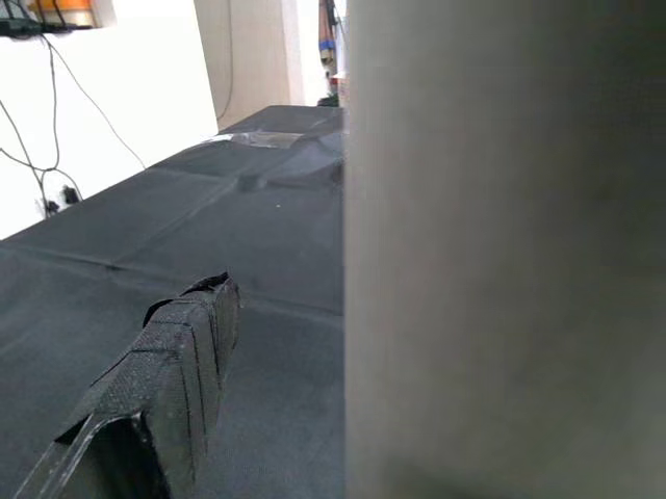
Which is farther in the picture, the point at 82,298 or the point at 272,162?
the point at 272,162

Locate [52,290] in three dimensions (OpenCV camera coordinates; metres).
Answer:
(-0.198, 0.032, 0.295)

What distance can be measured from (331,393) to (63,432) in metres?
0.160

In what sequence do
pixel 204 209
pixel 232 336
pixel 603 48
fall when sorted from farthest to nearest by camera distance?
pixel 204 209
pixel 232 336
pixel 603 48

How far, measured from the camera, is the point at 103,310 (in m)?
0.274

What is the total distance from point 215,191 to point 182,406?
15.97 inches

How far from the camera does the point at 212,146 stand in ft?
1.992

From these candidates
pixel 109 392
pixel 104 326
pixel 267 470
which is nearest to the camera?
pixel 109 392

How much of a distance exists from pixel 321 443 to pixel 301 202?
10.64 inches

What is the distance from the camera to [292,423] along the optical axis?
0.194m

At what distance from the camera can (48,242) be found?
1.192 feet

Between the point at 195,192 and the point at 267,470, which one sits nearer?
the point at 267,470

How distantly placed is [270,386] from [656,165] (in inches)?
7.73

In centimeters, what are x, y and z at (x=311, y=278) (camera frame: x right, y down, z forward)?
(-1.5, 2.3, 30.0)

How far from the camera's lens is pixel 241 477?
17.2 centimetres

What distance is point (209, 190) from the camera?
456mm

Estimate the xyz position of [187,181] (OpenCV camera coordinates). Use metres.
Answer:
(-0.167, -0.074, 0.485)

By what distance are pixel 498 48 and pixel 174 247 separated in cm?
33.6

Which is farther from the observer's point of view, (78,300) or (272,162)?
(272,162)

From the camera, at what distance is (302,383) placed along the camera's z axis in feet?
0.706

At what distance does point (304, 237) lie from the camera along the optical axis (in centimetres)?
35.5

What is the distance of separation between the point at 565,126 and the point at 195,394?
0.228 feet

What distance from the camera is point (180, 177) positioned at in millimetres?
500
